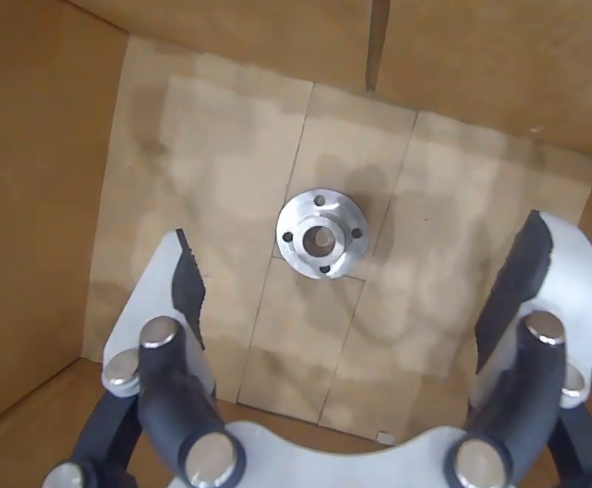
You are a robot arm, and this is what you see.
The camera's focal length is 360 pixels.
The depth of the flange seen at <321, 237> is 8.6 inches.
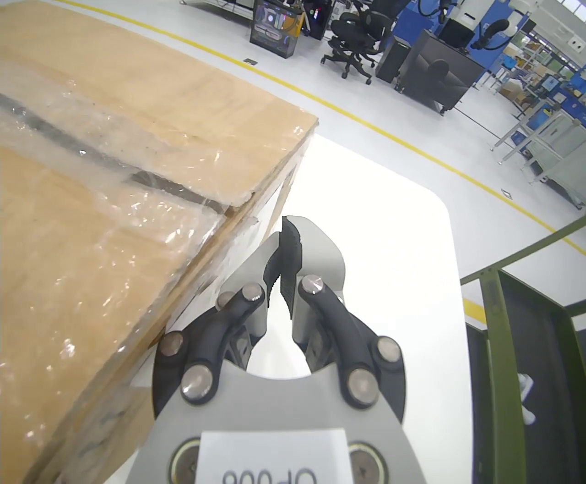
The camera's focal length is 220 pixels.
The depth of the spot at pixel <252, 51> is 83.2 inches.
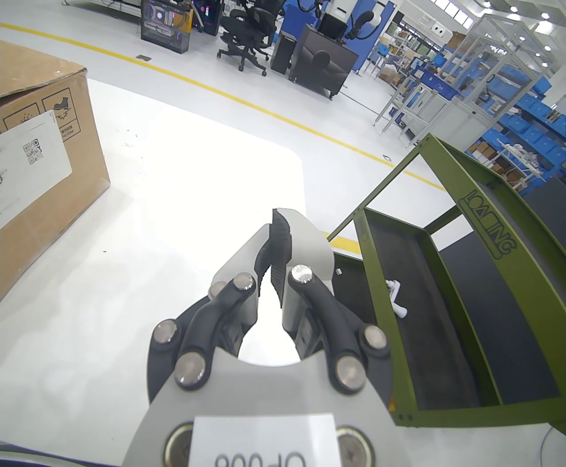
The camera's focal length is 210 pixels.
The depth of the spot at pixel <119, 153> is 14.2 inches.
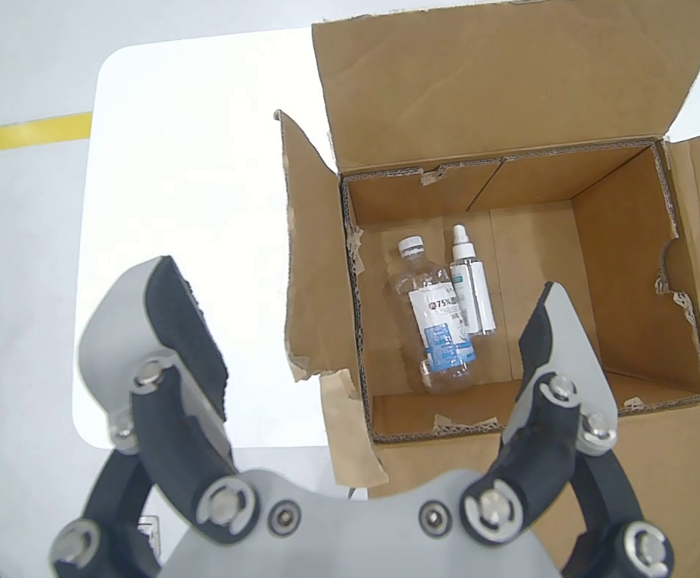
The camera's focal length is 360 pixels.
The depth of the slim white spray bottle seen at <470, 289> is 16.4 inches.
